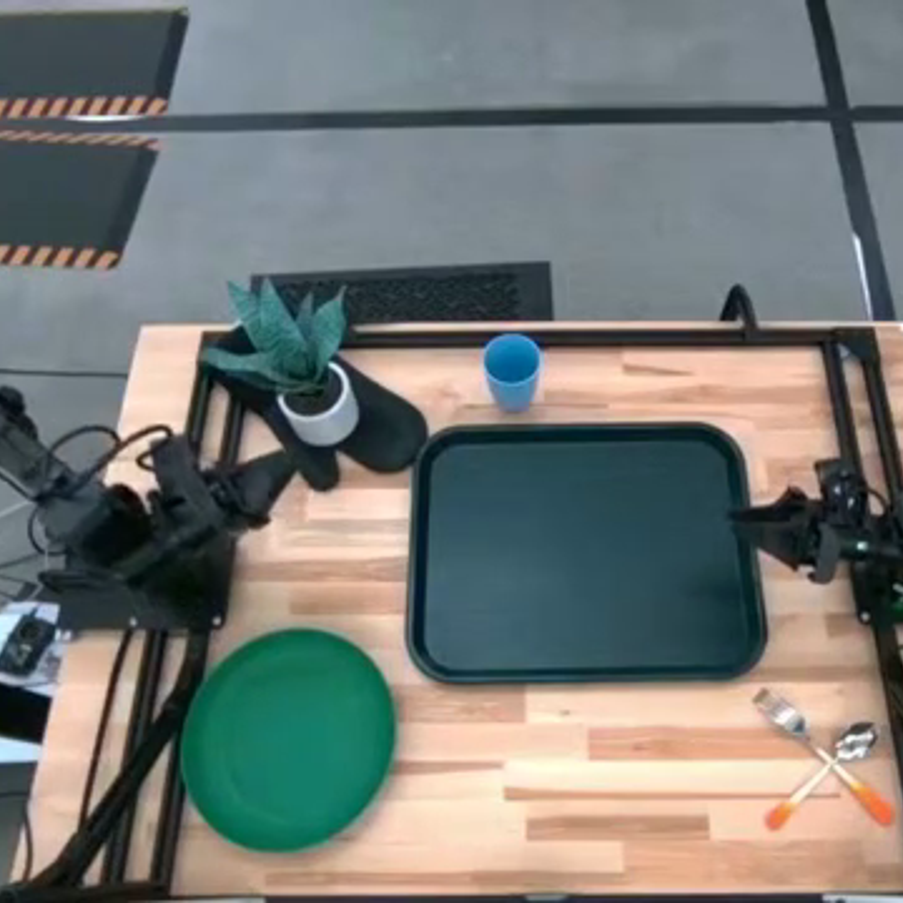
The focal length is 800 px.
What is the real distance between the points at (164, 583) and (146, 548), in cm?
17.1
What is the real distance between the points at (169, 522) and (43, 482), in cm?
16.5
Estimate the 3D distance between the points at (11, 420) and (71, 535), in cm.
23.7
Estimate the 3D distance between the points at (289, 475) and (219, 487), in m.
0.083
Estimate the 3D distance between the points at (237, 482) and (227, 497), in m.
0.026
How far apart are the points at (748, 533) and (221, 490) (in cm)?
53.4
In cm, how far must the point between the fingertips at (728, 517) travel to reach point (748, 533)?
3.9
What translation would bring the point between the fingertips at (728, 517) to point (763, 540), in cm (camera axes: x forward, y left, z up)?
-3.9, -2.7, -2.1
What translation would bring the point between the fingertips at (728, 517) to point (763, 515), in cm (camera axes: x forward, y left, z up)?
2.5, -4.6, 0.1
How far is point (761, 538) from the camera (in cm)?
84.6
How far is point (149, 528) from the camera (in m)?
0.761
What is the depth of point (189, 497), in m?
0.702
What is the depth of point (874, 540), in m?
0.843
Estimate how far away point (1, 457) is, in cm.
82.2
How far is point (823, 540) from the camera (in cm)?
78.3
